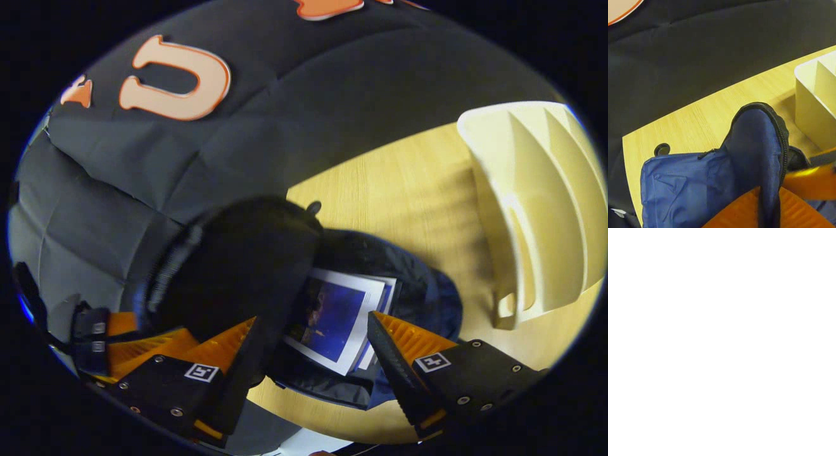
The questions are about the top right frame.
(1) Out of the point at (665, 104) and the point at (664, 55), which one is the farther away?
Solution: The point at (665, 104) is farther.
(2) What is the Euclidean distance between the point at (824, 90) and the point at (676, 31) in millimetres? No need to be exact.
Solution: Just about 410 millimetres.
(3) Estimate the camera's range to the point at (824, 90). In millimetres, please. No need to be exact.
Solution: 421 millimetres.
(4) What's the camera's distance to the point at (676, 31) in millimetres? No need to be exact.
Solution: 434 millimetres.
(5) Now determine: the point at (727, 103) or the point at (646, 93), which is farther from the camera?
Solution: That would be the point at (727, 103).
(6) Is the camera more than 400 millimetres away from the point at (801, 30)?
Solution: yes
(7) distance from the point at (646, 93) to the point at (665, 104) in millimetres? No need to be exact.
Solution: I'd say 92 millimetres.
